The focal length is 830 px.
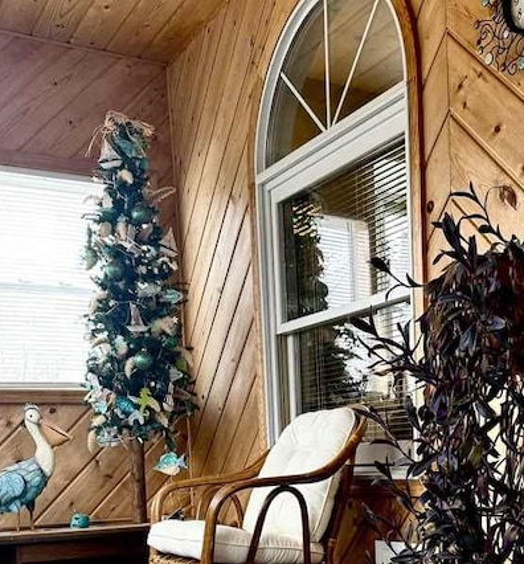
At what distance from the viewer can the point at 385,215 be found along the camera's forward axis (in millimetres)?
3400

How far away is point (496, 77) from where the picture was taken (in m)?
2.74

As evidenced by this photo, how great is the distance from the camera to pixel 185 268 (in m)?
5.03

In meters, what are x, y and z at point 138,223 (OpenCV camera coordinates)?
(-0.63, -0.30, 4.33)

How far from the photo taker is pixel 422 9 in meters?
3.13

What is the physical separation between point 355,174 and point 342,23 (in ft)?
2.20

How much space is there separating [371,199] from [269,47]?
111 centimetres

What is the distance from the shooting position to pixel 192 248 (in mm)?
4943

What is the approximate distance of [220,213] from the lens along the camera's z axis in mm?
4607

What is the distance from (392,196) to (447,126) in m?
0.48

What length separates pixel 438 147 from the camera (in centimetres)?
298

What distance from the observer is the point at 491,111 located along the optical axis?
275 cm

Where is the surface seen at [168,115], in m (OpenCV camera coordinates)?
(-0.57, -1.01, 5.20)

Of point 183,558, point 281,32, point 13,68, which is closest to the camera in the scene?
point 183,558

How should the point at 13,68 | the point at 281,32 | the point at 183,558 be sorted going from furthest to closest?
the point at 13,68
the point at 281,32
the point at 183,558

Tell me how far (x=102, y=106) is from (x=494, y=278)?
3523mm

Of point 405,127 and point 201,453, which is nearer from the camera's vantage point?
point 405,127

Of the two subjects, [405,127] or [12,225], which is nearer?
[405,127]

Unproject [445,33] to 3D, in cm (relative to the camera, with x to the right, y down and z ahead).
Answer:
(65, -87, 298)

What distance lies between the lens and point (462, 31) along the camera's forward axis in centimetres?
290

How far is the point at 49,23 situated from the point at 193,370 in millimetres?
2071

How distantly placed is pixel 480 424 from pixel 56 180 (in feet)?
10.8

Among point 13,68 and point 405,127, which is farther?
point 13,68
